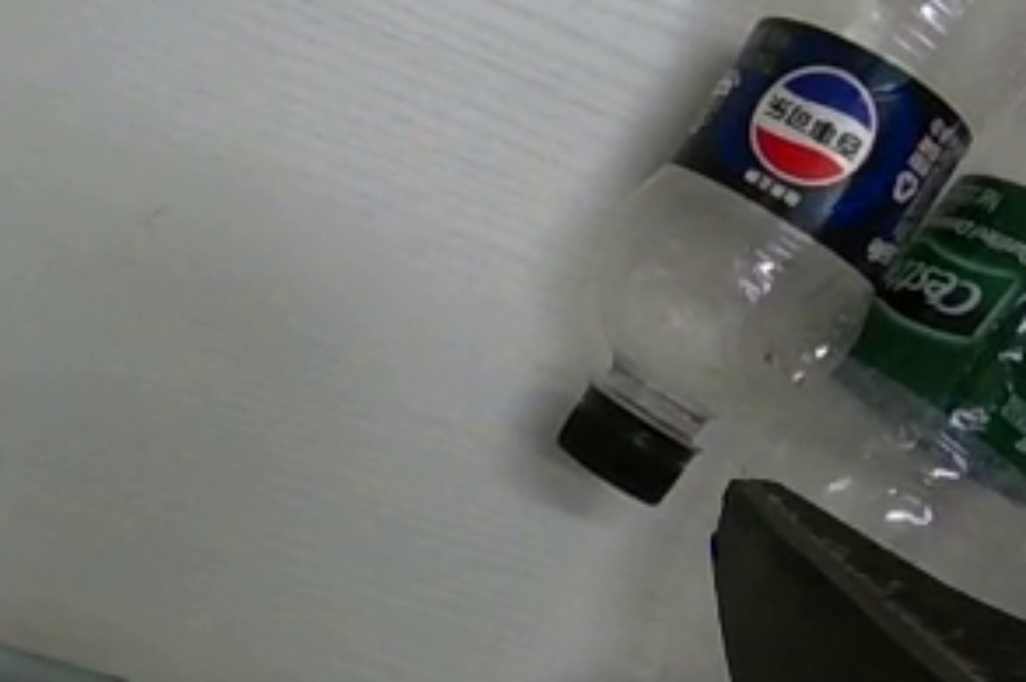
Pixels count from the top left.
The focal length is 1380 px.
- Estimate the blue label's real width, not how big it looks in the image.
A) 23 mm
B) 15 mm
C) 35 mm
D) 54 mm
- D)
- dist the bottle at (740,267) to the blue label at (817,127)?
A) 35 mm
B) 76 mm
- A)
